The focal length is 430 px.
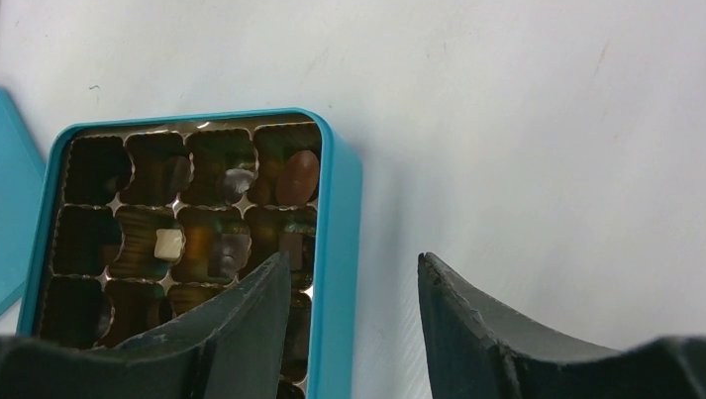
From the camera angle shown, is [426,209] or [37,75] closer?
[426,209]

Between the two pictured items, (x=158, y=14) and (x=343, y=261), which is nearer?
(x=343, y=261)

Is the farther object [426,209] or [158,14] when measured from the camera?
[158,14]

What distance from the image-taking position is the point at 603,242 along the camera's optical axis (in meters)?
0.218

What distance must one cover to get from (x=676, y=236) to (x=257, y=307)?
0.701 ft

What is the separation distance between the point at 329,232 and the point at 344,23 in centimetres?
15.7

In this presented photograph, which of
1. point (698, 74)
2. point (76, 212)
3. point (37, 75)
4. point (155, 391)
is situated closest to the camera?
point (155, 391)

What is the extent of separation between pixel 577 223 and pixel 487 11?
13.8 centimetres

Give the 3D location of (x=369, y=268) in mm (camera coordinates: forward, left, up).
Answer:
(250, -10, -41)

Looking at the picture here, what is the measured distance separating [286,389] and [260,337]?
0.388 ft

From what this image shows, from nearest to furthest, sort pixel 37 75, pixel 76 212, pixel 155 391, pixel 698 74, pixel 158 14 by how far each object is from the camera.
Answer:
1. pixel 155 391
2. pixel 698 74
3. pixel 76 212
4. pixel 158 14
5. pixel 37 75

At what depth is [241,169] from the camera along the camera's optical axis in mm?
255

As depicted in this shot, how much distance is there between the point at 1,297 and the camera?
1.067 ft

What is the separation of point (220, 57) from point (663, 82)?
278 mm

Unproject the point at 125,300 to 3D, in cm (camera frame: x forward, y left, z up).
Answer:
(25.0, 13.4, -5.9)

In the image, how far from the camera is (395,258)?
24.7cm

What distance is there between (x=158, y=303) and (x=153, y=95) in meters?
0.160

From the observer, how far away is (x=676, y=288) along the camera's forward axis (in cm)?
20.4

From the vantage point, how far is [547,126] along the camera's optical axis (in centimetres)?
23.8

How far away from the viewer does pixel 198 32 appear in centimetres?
32.4

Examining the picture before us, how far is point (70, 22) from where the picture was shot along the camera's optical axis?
1.203ft

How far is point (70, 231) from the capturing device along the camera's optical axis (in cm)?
26.5

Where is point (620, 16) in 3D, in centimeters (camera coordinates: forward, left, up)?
(23.9, -15.0, 10.2)
